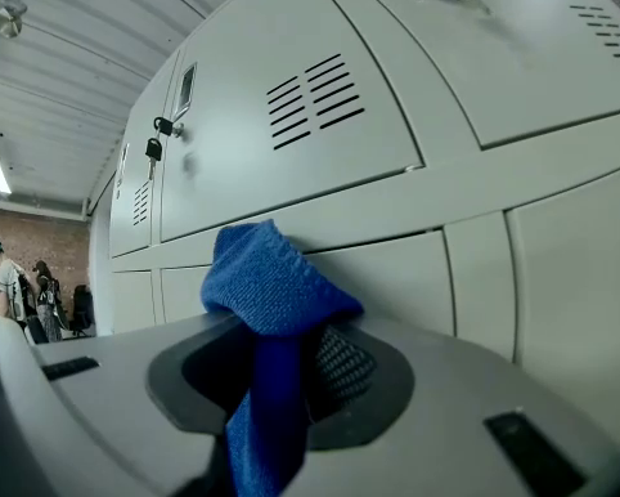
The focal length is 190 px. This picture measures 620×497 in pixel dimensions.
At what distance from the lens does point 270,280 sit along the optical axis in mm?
89

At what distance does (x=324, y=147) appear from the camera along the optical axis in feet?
0.352

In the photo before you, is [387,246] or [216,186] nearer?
[387,246]

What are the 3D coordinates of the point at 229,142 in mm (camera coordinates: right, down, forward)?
(-69, -91, 142)

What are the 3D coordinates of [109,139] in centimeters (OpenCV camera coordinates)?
(-242.6, -123.8, 138.2)

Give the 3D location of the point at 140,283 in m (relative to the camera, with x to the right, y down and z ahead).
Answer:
(-0.240, 0.062, 0.222)

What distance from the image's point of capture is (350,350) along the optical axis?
7.5cm

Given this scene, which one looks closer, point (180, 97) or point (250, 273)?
point (250, 273)

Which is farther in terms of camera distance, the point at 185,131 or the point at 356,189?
the point at 185,131

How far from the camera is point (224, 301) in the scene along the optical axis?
9.2 cm

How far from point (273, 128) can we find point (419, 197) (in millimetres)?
108

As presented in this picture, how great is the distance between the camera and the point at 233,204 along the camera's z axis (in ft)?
0.457

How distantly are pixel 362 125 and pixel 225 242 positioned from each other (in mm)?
108

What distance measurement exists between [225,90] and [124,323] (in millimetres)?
428

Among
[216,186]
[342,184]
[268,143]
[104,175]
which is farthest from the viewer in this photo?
[104,175]

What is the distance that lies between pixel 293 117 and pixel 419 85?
0.273 feet

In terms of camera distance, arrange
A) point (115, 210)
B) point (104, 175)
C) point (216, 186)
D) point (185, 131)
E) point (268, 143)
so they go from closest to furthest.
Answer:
point (268, 143)
point (216, 186)
point (185, 131)
point (115, 210)
point (104, 175)

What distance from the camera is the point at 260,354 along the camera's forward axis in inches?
3.55

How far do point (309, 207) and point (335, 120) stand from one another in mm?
57

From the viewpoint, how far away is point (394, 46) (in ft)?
0.271

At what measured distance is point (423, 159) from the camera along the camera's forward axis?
0.281 feet

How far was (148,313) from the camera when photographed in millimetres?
211

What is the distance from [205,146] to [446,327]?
0.758ft
